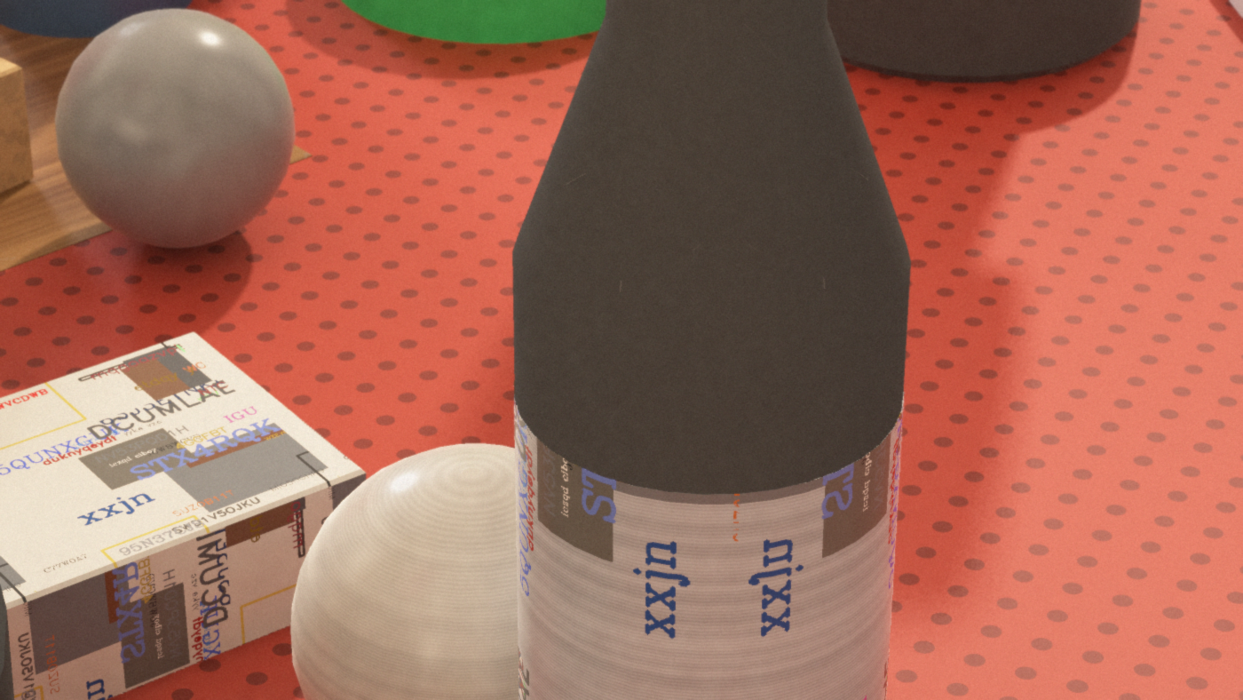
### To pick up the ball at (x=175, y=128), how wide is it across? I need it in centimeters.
5.6cm.

